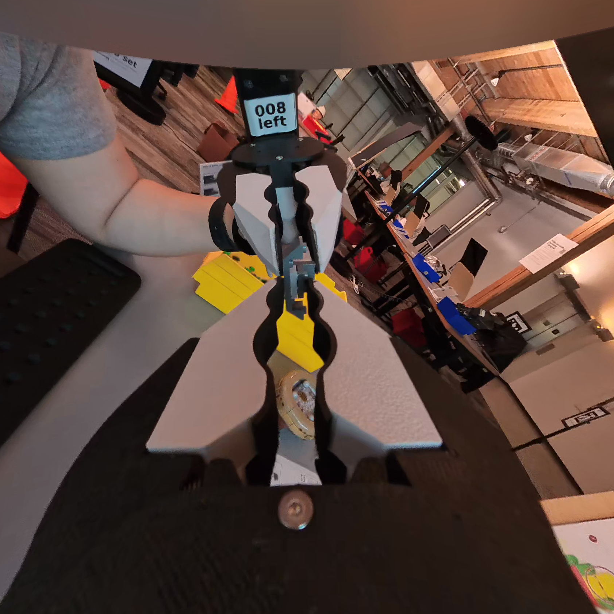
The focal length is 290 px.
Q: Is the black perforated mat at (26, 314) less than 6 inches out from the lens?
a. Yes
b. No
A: b
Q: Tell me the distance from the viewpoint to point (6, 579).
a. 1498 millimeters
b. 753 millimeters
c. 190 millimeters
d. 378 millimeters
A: c
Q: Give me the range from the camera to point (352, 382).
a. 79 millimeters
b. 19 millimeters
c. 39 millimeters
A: a
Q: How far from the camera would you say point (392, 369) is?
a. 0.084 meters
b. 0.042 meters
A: a
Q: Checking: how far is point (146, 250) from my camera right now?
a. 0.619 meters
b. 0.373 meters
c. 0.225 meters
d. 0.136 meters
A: b
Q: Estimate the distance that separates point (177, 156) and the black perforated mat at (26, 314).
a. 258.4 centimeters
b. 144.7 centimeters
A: a
